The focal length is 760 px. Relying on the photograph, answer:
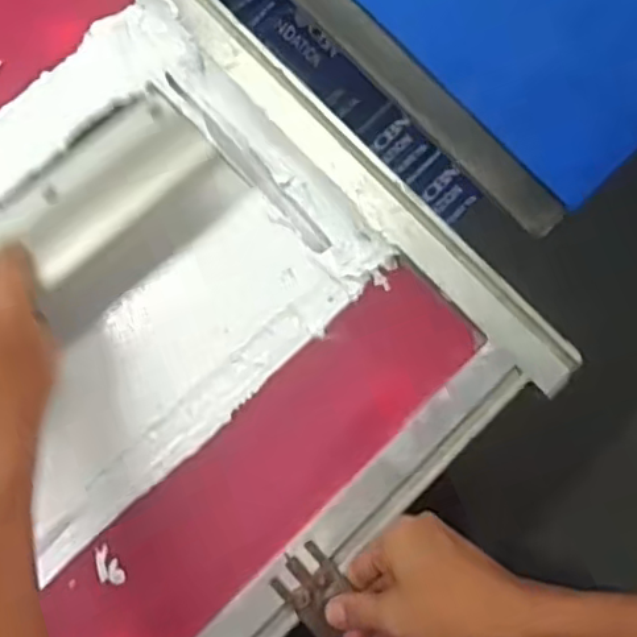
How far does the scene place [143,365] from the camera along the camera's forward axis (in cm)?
57.9

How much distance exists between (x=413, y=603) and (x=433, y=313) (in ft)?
0.668

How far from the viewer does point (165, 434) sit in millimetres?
578

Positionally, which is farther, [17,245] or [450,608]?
[17,245]

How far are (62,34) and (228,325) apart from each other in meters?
0.303

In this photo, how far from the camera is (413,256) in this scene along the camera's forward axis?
565 millimetres

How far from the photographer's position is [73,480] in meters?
0.567

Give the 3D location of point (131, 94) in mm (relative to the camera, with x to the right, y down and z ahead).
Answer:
(-151, -181, 595)

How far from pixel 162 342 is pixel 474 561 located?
10.44 inches

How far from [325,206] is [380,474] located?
0.668ft

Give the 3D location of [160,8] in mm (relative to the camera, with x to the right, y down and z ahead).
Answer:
(-131, -255, 598)

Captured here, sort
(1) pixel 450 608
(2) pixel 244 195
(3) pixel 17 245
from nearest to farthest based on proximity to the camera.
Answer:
(1) pixel 450 608 < (3) pixel 17 245 < (2) pixel 244 195

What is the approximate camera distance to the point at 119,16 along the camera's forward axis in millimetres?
613

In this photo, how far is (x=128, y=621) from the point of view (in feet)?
1.856

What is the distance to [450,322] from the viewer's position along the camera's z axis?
1.922ft

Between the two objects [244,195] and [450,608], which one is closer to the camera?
[450,608]

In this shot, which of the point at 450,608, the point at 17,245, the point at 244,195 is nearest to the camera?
the point at 450,608

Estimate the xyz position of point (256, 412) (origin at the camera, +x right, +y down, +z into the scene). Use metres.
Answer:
(-0.045, 0.066, 0.582)

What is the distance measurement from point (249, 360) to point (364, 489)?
0.125 meters

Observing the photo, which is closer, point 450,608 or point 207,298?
point 450,608

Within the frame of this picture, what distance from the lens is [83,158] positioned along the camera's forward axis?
0.583 m

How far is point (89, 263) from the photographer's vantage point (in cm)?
54.2

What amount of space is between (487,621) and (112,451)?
0.914ft
